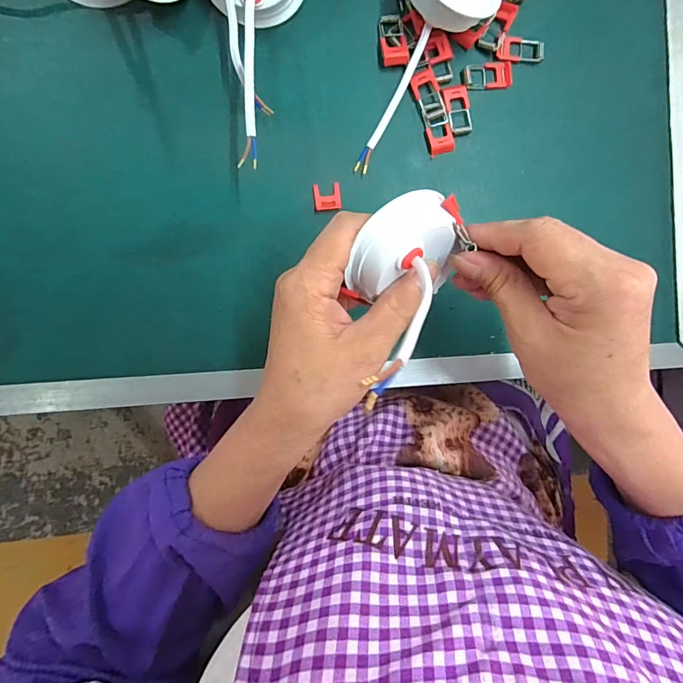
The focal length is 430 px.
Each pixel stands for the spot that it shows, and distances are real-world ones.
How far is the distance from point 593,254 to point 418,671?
183 mm

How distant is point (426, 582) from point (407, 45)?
13.03 inches

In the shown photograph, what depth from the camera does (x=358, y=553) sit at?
228mm

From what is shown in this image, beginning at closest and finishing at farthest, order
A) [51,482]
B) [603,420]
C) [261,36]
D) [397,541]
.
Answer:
[603,420] < [397,541] < [261,36] < [51,482]

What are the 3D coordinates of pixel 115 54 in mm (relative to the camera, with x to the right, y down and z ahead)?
(-152, -197, 285)

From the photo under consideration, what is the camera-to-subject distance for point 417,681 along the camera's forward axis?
0.183 m

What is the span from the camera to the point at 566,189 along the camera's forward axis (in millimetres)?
310

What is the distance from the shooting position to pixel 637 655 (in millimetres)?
192

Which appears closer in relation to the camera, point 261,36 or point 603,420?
point 603,420

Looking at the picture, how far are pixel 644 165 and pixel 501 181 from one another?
0.393 ft

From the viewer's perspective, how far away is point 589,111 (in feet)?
0.978

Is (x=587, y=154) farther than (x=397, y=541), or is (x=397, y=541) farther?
(x=587, y=154)

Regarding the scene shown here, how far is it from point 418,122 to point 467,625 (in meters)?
0.298

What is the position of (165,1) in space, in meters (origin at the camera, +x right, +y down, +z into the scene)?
(-0.113, -0.220, 0.263)

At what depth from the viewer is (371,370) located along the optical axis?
215 mm

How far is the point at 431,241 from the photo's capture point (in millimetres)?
209

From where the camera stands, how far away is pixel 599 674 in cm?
17.8

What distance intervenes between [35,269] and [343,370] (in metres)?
0.238

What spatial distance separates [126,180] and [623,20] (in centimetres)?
39.2

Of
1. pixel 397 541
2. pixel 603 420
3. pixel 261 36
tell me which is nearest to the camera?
pixel 603 420

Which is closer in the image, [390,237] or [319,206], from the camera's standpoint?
[390,237]

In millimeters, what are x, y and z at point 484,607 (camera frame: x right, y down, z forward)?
(65, 116, 204)

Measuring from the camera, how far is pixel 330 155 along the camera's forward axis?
297mm
